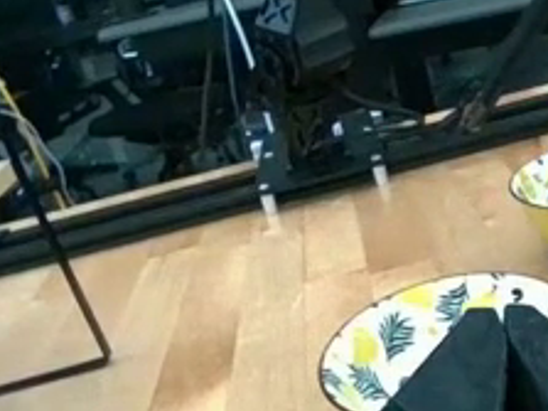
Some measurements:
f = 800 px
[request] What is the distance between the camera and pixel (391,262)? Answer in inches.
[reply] Roughly 22.8 in.
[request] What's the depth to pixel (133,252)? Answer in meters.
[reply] Pixel (133,252) sits about 0.759 m away.
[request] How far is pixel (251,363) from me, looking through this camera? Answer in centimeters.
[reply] About 50.5 cm.
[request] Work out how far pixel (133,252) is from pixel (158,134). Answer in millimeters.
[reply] Somewhere around 1786 mm.
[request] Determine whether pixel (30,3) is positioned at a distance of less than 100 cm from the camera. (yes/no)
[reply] no
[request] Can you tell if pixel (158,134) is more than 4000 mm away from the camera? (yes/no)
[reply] no
